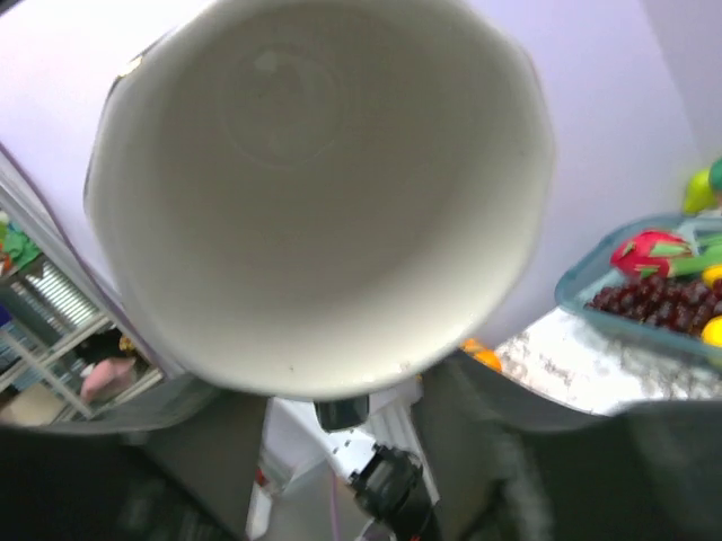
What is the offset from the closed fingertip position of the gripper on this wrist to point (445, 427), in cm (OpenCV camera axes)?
(2.6, 1.8, -4.3)

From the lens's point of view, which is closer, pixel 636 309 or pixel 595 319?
pixel 636 309

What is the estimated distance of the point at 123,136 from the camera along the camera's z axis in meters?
0.063

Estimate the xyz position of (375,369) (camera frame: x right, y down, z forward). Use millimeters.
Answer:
(2, 21, 98)

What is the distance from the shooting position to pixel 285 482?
2.970 feet

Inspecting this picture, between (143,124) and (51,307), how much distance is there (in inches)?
105.02

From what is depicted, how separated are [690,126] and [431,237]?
0.968 metres

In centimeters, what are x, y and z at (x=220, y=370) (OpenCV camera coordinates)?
(-2.8, 1.9, 8.6)

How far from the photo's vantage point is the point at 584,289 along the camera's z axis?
2.542 feet

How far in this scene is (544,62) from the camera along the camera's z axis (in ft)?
2.483

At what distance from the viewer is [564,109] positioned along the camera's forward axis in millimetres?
784

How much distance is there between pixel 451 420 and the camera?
9.8 centimetres

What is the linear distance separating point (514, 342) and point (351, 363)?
2.680 feet

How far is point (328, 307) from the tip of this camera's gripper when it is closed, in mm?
35

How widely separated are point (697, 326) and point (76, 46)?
3.079 feet

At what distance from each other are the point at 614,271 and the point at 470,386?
0.818m

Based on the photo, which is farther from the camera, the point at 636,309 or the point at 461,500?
the point at 636,309

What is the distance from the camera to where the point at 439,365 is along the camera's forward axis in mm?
111

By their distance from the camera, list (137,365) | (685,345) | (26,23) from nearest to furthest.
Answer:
(685,345), (26,23), (137,365)

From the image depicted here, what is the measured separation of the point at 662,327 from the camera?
58.2 cm

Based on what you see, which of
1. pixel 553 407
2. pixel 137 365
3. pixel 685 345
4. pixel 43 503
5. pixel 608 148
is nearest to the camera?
pixel 43 503

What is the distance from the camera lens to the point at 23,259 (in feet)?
6.726

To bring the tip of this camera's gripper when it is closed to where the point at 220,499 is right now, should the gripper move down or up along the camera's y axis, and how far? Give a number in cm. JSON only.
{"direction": "down", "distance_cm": 2.9}

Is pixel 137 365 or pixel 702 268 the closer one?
pixel 702 268

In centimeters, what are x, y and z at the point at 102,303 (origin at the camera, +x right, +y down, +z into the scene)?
(-44.6, 5.3, 74.9)

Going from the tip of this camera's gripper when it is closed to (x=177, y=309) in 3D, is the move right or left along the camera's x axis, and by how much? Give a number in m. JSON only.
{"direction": "left", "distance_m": 0.030}

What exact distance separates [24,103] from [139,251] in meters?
0.761
